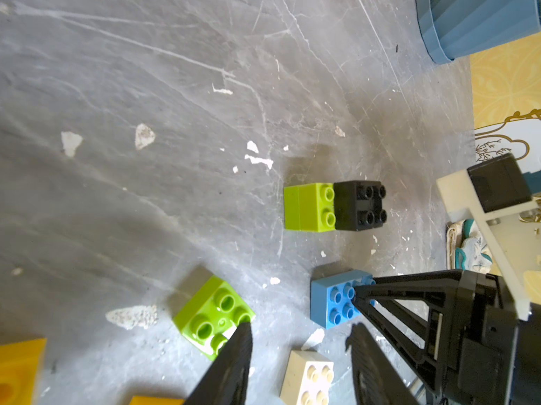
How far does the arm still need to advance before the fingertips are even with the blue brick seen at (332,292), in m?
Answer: 0.077 m
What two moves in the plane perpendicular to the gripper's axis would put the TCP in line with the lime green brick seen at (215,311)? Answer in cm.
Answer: 4.5 cm left, 2.0 cm down
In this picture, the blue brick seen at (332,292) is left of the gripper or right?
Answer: right
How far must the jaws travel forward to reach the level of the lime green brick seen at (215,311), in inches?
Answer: 1.1 in
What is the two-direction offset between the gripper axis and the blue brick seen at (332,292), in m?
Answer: 0.028 m right, 0.057 m down
